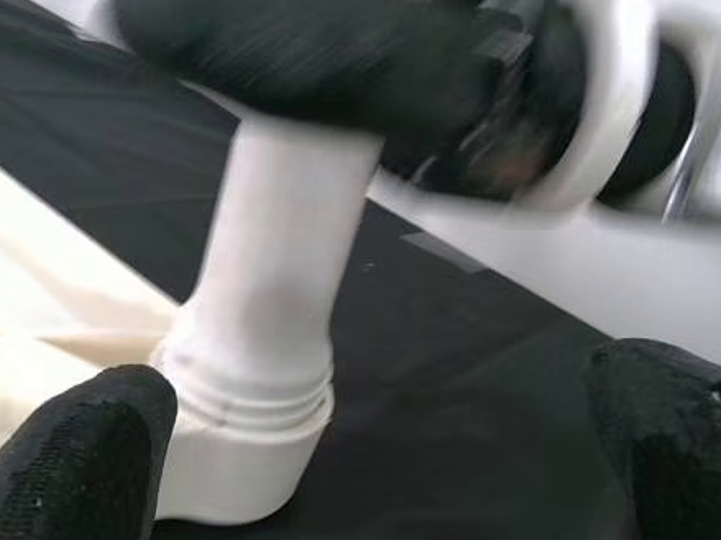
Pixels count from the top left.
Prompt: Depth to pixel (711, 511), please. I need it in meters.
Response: 0.071 m

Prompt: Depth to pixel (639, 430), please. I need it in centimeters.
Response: 8.5 cm

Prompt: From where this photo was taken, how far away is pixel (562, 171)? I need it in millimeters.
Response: 150 mm

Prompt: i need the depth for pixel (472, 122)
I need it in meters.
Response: 0.121 m

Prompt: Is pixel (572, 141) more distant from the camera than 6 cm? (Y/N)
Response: Y

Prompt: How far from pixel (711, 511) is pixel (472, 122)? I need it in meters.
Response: 0.074 m

